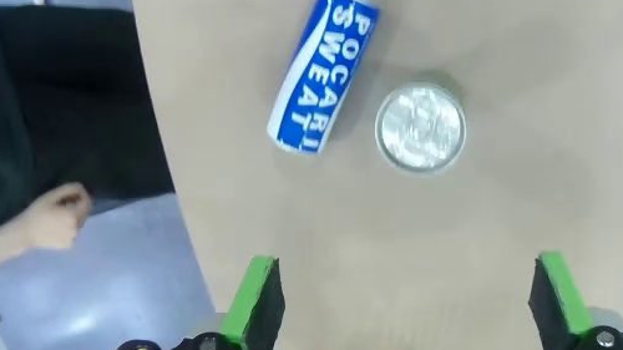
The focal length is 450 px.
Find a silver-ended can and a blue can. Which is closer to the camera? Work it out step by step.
Silver-ended can: pixel (420, 125), depth ≈ 25.5 cm
Blue can: pixel (343, 19), depth ≈ 33.1 cm
Depths: 25.5 < 33.1
Answer: silver-ended can
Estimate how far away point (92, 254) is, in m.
1.63
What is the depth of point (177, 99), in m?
0.43
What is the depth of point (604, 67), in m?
0.35
